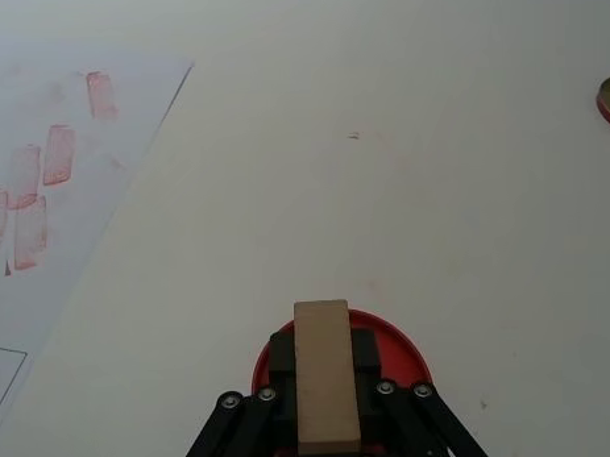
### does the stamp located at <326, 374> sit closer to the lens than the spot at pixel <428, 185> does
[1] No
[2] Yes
[2]

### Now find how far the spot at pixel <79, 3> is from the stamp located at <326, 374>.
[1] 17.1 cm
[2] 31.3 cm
[2]

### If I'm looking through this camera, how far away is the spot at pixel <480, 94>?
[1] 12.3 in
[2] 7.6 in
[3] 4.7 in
[1]

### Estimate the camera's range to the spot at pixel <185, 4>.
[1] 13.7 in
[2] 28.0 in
[1]

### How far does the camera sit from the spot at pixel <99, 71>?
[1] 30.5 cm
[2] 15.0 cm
[1]

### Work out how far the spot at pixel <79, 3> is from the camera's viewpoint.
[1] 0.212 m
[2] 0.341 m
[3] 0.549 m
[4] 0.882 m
[2]

